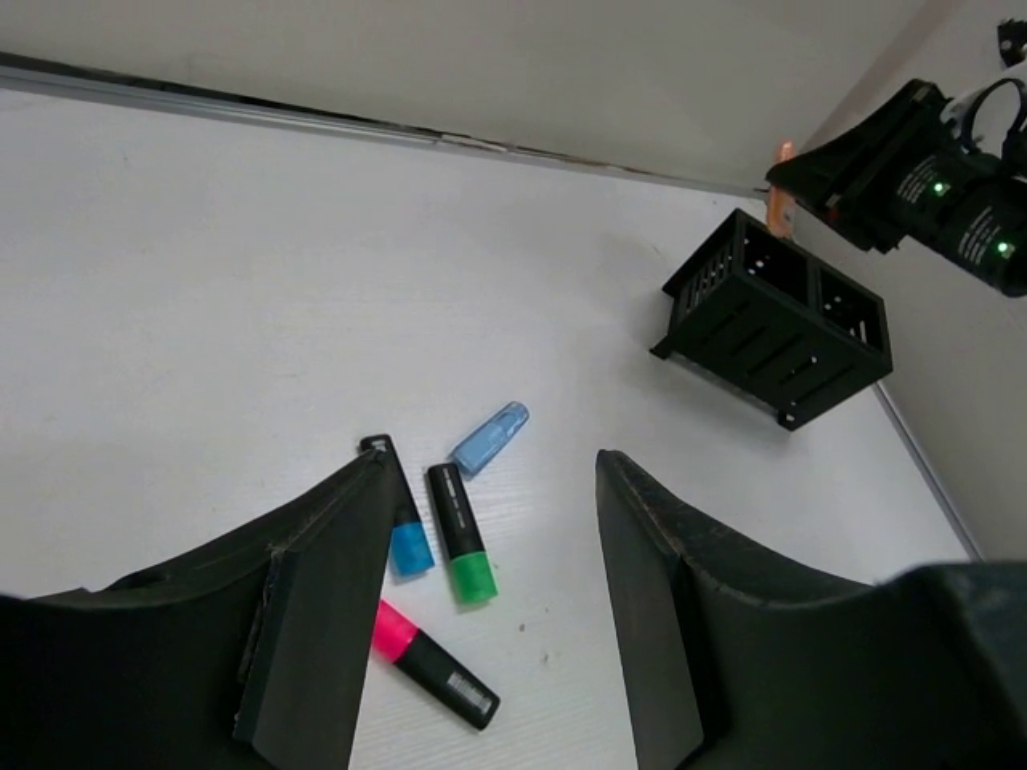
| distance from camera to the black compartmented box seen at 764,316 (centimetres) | 57.0 |
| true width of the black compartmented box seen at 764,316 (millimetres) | 146 |
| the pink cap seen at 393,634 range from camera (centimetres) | 39.2 |
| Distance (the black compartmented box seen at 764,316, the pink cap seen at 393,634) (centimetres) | 41.5 |
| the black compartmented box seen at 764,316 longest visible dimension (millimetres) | 217 |
